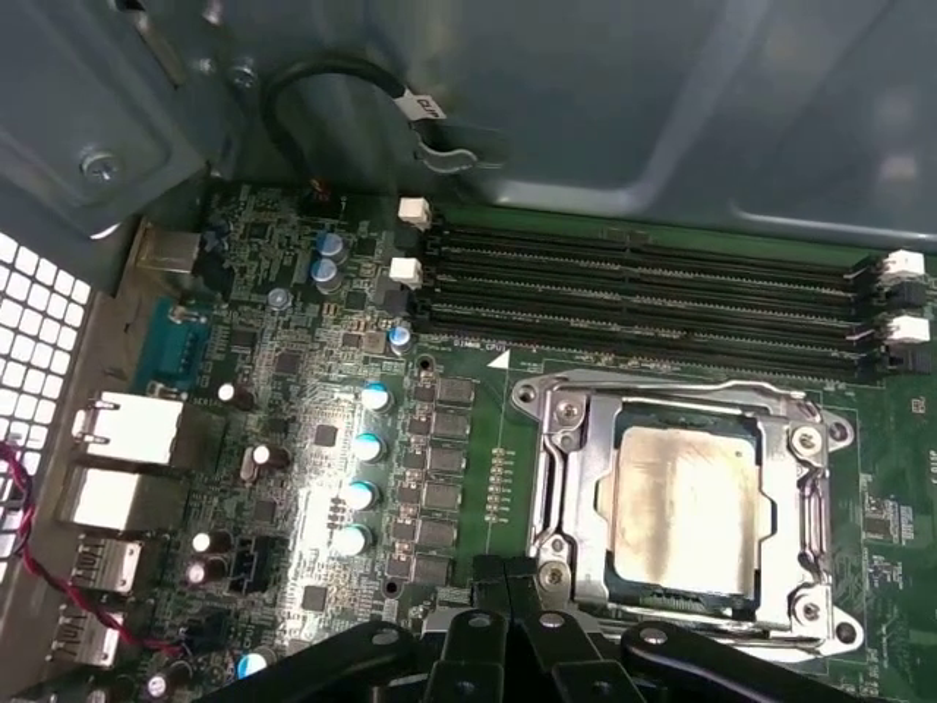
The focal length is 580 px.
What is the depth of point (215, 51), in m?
0.138
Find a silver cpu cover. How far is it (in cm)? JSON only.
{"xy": [688, 523], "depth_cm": 16.0}
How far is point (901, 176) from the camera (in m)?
0.157
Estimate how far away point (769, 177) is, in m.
0.165
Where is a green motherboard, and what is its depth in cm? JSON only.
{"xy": [308, 358], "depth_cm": 18.2}
